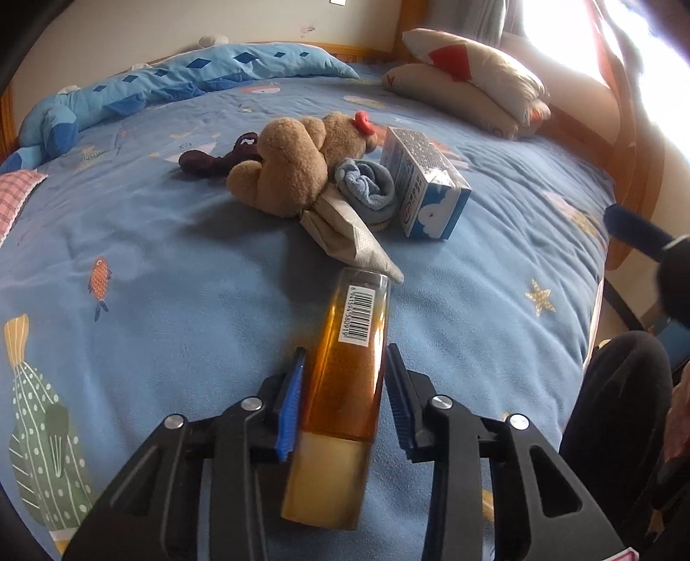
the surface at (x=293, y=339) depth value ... 0.135 m.
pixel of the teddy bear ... (x=293, y=168)
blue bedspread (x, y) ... (x=173, y=281)
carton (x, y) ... (x=423, y=190)
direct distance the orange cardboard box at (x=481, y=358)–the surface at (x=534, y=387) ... No orange cardboard box in this image.
